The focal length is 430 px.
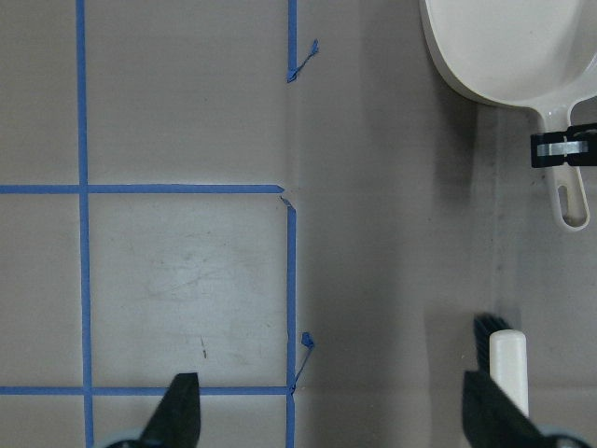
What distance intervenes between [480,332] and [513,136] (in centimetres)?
23.3

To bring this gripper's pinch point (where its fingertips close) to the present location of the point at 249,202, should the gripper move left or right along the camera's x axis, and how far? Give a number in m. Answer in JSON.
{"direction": "left", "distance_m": 0.073}

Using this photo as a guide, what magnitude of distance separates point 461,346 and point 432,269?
0.329ft

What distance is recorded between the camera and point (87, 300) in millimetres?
510

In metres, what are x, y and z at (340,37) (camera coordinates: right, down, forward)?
(0.045, -0.216, 0.497)

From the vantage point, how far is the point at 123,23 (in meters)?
0.493

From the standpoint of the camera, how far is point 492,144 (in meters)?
0.505

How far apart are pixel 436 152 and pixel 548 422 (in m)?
0.355

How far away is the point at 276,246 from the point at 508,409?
0.400 meters

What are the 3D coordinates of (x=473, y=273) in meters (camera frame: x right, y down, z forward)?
(0.204, 0.057, 0.513)

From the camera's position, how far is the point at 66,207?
1.655ft

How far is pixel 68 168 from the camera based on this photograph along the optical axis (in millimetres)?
502

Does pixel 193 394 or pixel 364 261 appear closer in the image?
pixel 193 394

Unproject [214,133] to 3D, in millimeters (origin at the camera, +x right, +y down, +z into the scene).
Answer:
(-101, -108, 502)

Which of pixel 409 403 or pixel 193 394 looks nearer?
pixel 193 394

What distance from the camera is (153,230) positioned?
0.507 meters

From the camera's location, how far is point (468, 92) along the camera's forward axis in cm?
47.1

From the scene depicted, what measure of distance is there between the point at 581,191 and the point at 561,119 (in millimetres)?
77

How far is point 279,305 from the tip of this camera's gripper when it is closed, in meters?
0.357

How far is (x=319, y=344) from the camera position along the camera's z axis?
1.692 ft

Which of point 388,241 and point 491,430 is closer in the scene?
point 491,430

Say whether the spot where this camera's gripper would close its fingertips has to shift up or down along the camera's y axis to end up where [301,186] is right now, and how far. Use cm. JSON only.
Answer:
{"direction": "up", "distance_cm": 10.4}

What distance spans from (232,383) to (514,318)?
13.59 inches

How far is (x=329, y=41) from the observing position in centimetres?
49.7

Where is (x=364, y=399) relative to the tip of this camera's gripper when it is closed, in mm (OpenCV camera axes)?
(64, 152, 359)
